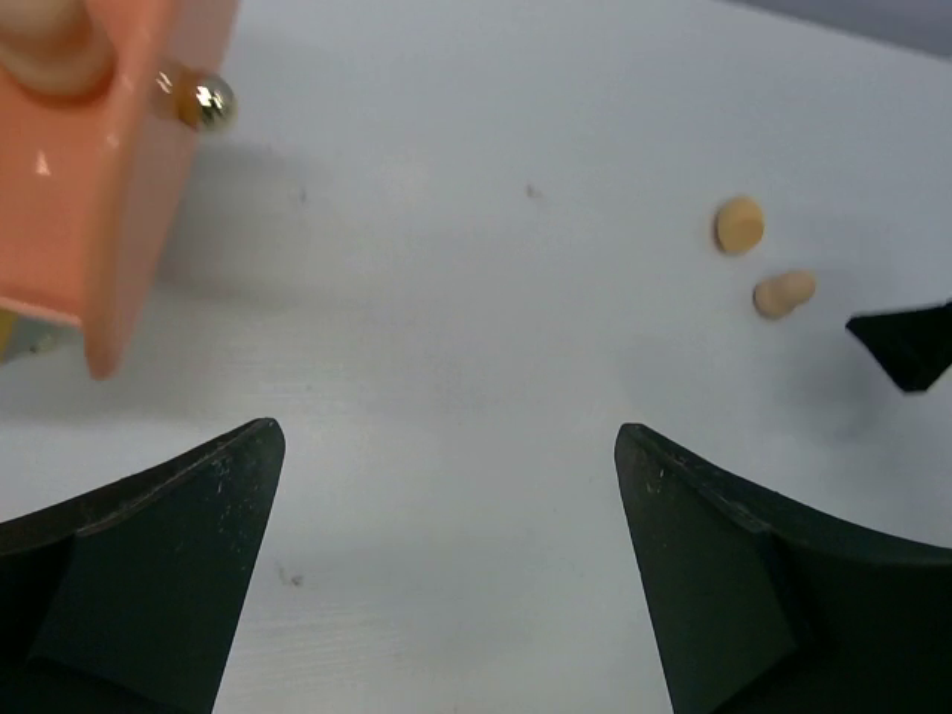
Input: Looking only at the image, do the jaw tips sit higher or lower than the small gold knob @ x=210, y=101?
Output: The jaw tips are lower in the image.
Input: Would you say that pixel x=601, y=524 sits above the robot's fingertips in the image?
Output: No.
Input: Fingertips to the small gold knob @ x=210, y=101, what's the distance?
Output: Looks like 6.1 inches.
